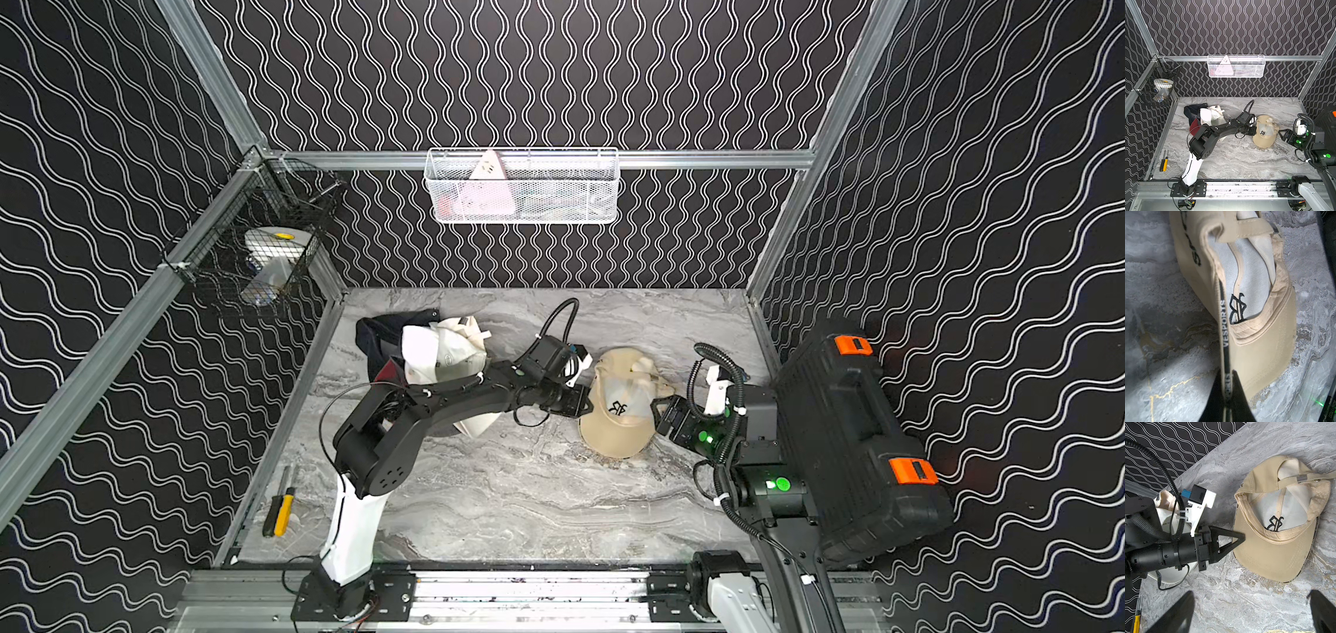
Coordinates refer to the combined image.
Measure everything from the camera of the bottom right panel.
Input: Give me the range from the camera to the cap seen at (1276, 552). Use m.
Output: 0.304 m, roughly.
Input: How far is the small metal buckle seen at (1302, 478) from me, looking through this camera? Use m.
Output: 0.267 m, roughly.
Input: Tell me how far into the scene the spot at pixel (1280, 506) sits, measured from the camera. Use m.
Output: About 0.324 m.
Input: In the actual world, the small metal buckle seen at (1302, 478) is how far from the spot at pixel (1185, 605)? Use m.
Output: Roughly 0.285 m.
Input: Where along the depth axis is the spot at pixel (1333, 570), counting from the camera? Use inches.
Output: 9.0 in, roughly.
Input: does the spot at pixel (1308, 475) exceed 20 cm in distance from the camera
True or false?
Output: True
